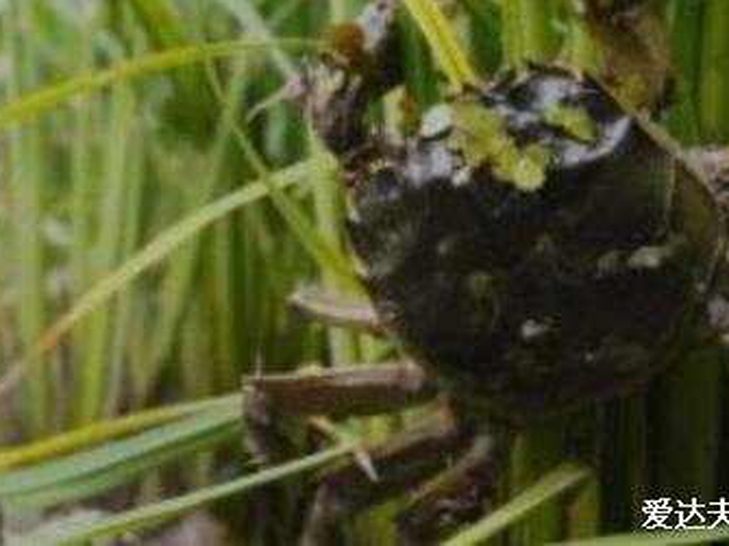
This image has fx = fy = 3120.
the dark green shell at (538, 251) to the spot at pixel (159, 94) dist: 7 inches.
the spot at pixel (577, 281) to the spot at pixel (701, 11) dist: 2 inches.
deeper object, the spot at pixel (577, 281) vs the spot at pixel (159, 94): The spot at pixel (159, 94).
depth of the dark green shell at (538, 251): 20 inches.
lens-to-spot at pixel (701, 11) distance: 20 inches.
